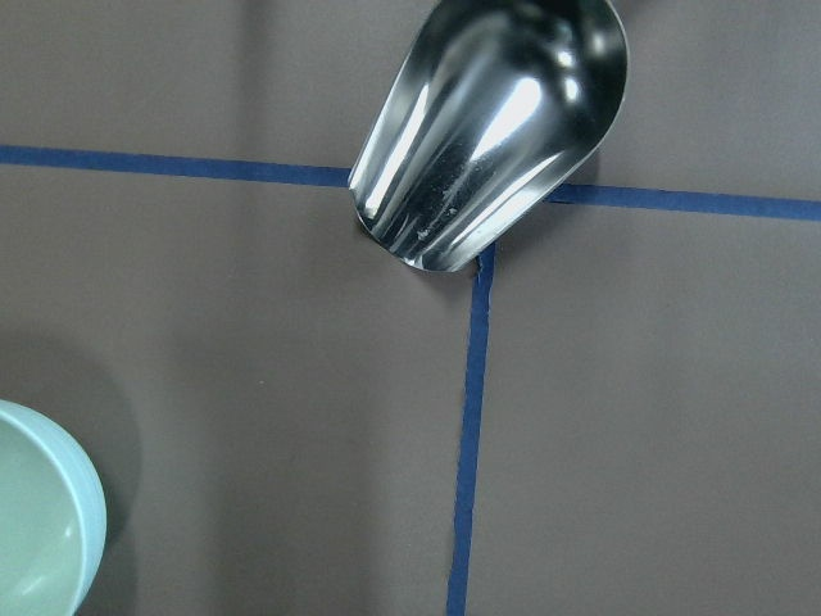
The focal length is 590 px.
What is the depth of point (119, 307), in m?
0.319
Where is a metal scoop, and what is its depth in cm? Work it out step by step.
Location: (506, 95)
Endpoints: (398, 77), (576, 166)
Apparent span = sqrt((576 - 398)^2 + (166 - 77)^2) = 199 px
Actual span: about 9.3 cm
Depth = focal length * actual span / apparent span = 590 * 9.3 / 199 = 27.6 cm
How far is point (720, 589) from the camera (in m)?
0.309
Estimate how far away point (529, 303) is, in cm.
30.9
